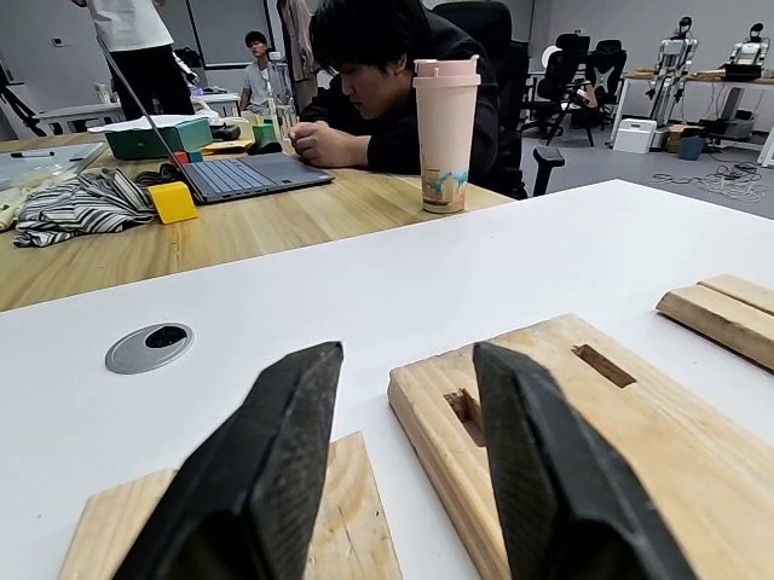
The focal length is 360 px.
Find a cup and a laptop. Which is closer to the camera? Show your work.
Cup: at (444, 83), depth ≈ 44.6 cm
Laptop: at (224, 180), depth ≈ 66.0 cm
Compare the depths: 44.6 < 66.0
Closer to the camera: cup
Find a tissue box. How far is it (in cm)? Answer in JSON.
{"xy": [186, 139], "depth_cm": 89.5}
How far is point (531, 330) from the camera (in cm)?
24.3
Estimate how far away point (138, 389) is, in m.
0.25
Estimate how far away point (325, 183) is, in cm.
66.9
